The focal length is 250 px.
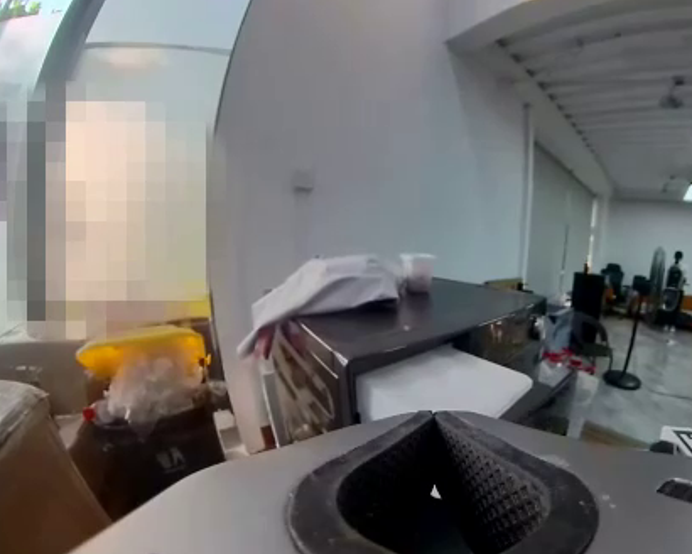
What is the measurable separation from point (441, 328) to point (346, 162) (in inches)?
40.79

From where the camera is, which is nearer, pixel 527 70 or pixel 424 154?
pixel 424 154

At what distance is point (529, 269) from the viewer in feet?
7.773

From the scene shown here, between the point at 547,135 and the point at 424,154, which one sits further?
the point at 547,135

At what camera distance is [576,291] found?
2305mm

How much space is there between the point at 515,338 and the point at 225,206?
3.523 ft

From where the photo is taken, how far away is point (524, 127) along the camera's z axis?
70.57 inches

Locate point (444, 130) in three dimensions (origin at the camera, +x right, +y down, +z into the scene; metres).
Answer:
(0.565, -0.932, 1.394)

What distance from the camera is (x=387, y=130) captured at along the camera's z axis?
4.059 feet

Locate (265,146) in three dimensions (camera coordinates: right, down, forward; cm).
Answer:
(-35.0, -53.0, 102.7)

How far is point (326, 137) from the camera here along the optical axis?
1.123m

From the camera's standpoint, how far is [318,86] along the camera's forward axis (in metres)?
1.057

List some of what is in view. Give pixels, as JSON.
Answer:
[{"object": "drawer", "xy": [436, 384]}]

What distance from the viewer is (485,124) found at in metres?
1.544

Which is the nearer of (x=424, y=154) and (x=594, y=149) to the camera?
(x=424, y=154)

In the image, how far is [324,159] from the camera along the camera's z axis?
1.137m

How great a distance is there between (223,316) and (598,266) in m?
6.036

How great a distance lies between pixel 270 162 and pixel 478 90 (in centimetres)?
158.7
